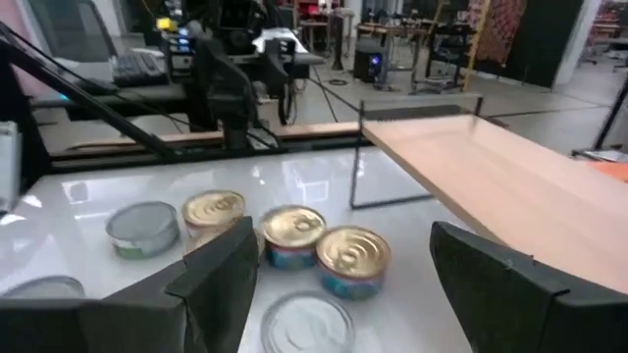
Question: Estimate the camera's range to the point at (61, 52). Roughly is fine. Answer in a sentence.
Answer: The camera sees the point at (61, 52) at a depth of 211 cm.

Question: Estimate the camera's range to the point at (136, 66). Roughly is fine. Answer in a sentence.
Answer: The camera sees the point at (136, 66) at a depth of 105 cm.

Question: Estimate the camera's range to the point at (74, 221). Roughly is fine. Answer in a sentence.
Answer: The camera sees the point at (74, 221) at a depth of 48 cm.

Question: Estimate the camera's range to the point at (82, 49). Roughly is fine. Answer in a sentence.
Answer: The camera sees the point at (82, 49) at a depth of 213 cm.

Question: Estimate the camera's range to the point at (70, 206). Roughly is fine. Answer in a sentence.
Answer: The camera sees the point at (70, 206) at a depth of 51 cm.

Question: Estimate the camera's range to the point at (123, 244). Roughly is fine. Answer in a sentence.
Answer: The camera sees the point at (123, 244) at a depth of 40 cm.

